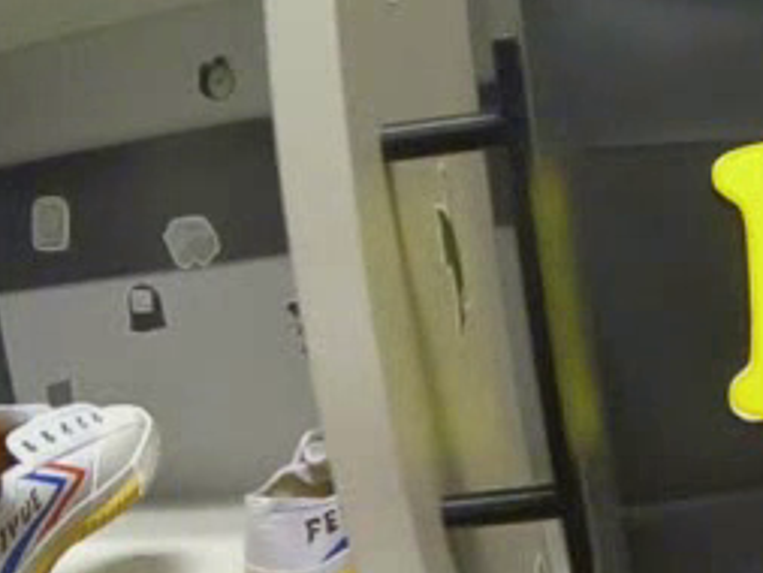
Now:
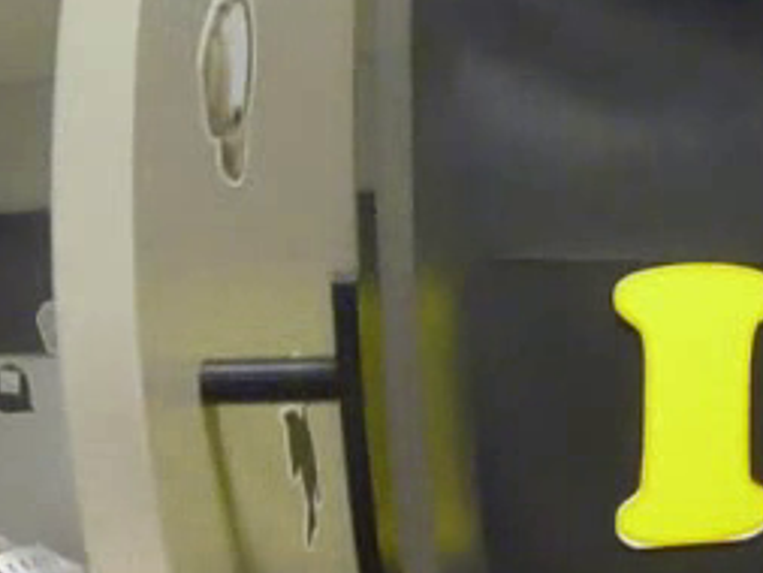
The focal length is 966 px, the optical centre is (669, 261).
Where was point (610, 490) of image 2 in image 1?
[722, 364]
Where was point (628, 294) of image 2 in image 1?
[726, 171]
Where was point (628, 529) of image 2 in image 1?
[742, 402]
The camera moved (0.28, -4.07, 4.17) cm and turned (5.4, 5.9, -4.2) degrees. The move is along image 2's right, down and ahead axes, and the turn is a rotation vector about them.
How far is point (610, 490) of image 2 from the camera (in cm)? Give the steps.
In image 1: (722, 364)
Lens distortion: too large to triangulate
Estimated depth ~ 95.0 cm
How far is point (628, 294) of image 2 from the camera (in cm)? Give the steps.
In image 1: (726, 171)
Lens distortion: too large to triangulate
Estimated depth ~ 95.7 cm
